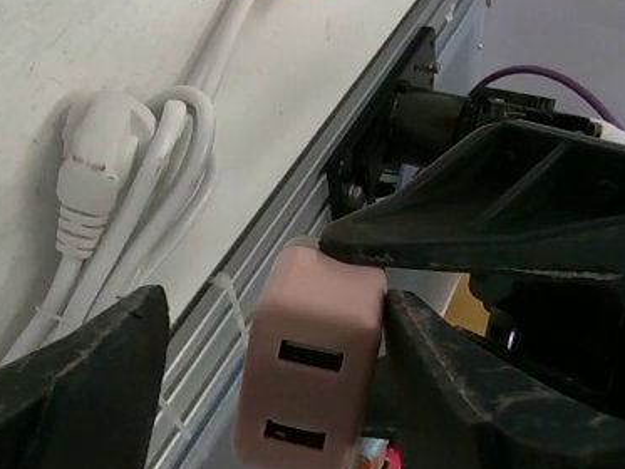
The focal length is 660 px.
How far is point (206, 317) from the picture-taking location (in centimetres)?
36.9

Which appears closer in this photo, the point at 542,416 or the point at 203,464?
the point at 542,416

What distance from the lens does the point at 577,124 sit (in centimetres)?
43.9

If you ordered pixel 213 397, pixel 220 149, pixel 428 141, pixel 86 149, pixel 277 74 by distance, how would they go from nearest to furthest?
pixel 86 149, pixel 220 149, pixel 277 74, pixel 213 397, pixel 428 141

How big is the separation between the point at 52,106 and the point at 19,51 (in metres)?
0.02

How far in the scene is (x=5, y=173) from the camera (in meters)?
0.21

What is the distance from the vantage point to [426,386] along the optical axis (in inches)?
3.50

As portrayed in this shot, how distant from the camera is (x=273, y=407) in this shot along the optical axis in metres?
0.13

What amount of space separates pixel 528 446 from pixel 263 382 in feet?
0.26

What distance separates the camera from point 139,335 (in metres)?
0.12

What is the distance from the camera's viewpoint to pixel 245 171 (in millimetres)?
358

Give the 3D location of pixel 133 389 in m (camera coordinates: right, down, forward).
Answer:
(-0.031, 0.027, 0.114)

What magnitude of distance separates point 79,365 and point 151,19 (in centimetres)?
19.7

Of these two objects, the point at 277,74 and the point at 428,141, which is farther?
the point at 428,141

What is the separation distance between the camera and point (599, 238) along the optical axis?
6.00 inches

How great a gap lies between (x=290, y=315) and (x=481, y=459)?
7.0 centimetres

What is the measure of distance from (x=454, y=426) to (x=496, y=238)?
0.289ft

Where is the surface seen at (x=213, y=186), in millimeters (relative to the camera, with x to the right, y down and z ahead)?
(-40, -19, 266)

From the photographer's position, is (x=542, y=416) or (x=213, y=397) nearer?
(x=542, y=416)

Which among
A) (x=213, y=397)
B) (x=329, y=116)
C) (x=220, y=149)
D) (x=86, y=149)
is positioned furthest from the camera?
(x=329, y=116)

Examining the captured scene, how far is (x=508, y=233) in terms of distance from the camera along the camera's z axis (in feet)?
0.52

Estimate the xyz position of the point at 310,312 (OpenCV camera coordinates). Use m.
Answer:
(0.000, 0.015, 0.128)

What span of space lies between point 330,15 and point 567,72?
1.476 ft
